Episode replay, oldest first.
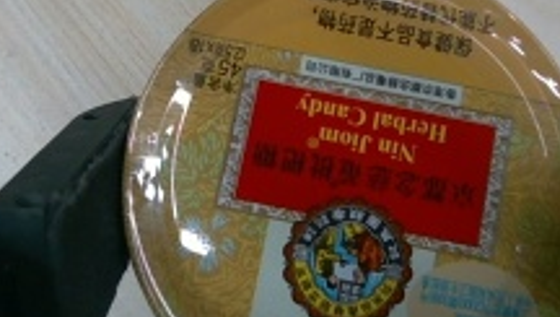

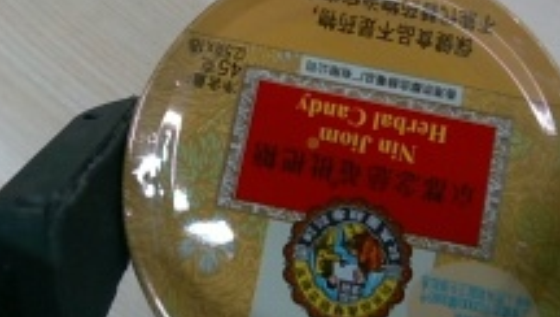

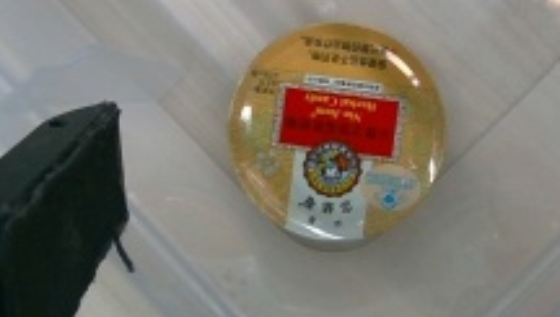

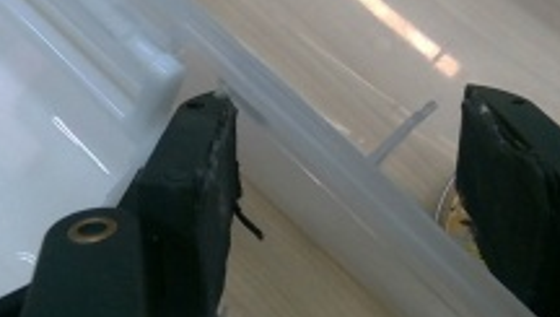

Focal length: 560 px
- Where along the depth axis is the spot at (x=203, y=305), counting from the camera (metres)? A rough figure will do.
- about 0.08m
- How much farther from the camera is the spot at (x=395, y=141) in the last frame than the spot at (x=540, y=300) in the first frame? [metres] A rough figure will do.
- 0.11m
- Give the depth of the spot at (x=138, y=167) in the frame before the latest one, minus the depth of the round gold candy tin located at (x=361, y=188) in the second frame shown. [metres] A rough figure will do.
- 0.14m
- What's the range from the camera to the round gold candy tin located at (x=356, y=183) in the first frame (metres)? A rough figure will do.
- about 0.07m
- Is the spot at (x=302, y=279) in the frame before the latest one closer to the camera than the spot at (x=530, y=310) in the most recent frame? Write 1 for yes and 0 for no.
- 0
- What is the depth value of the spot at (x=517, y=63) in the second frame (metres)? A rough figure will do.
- about 0.07m
